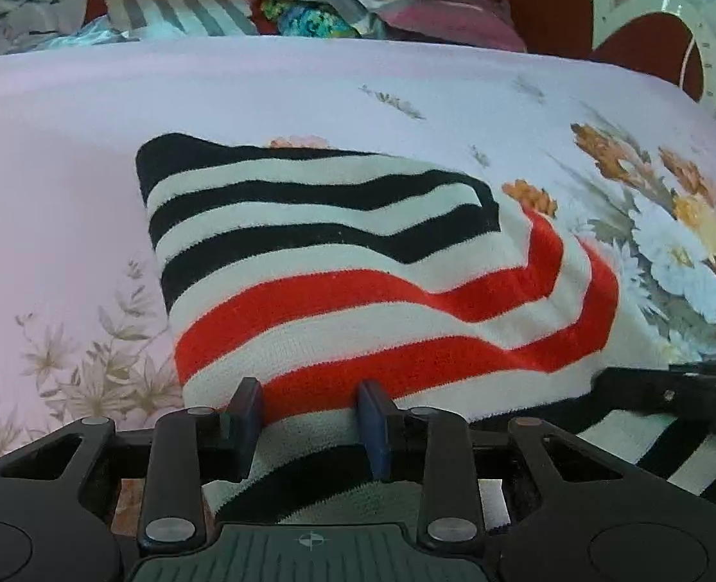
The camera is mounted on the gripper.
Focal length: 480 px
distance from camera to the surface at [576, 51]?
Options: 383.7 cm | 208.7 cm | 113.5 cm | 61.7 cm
113.5 cm
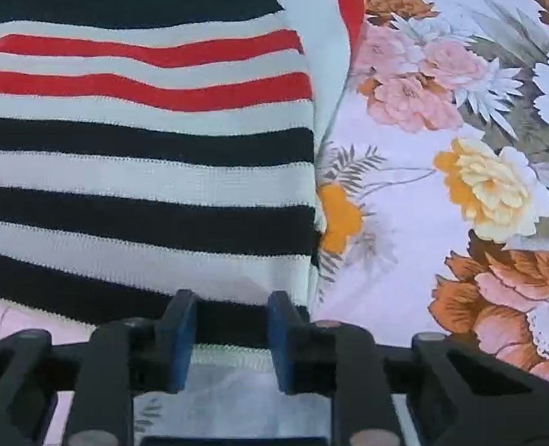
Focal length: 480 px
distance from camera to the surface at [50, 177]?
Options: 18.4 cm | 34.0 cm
18.4 cm
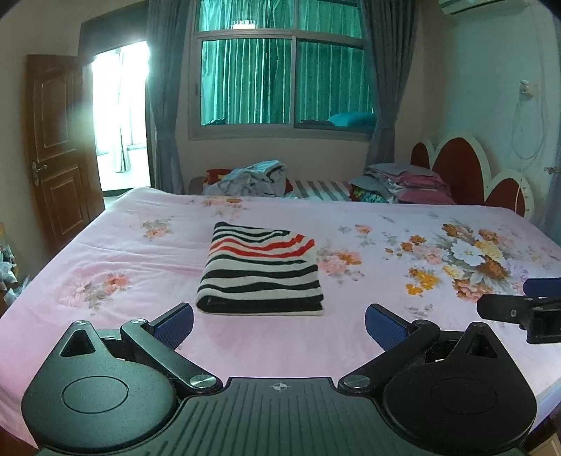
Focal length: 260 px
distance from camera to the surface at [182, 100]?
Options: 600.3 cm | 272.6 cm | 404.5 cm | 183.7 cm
183.7 cm
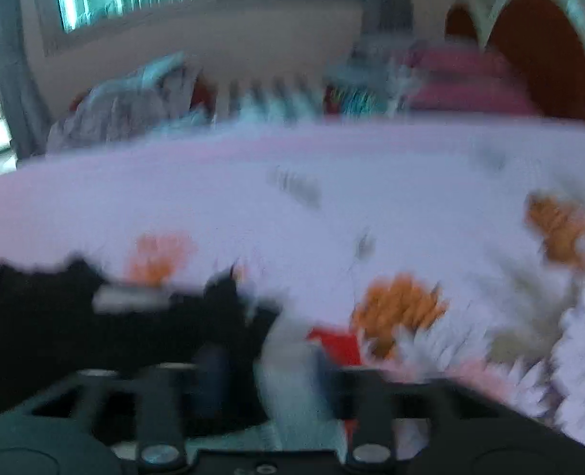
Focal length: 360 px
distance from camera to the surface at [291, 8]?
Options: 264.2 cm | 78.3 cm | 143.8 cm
143.8 cm
